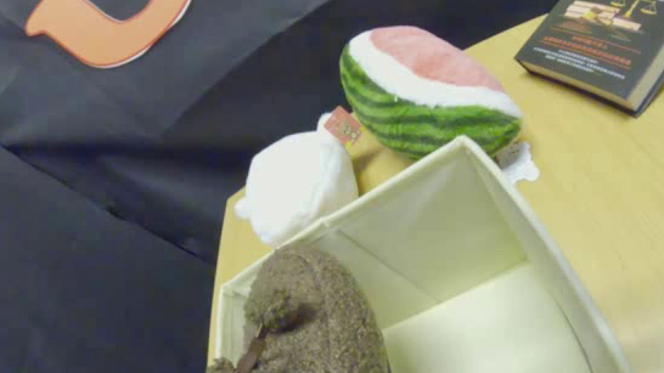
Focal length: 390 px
Question: Checking: how far is the plush watermelon slice at pixel (429,92) from my camera right now?
Answer: 34.6 cm from the camera.

Question: What's the depth of the spot at (477,339) in this frame?
Answer: It's roughly 26.3 cm from the lens.

Question: What's the distance to the spot at (344,130) from the camera position?
Answer: Estimated at 48.4 cm.

Question: How far is the white plush toy at pixel (298,184) from where the picture was taken?
Answer: Looks like 41.0 cm.

Question: Which one is more in the foreground, the spot at (408,196) or the spot at (557,90)?
Answer: That would be the spot at (408,196).

Question: How distant is the white plush toy at pixel (298,184) from the plush watermelon slice at pixel (429,92)?
Answer: About 16.9 cm, straight-line.

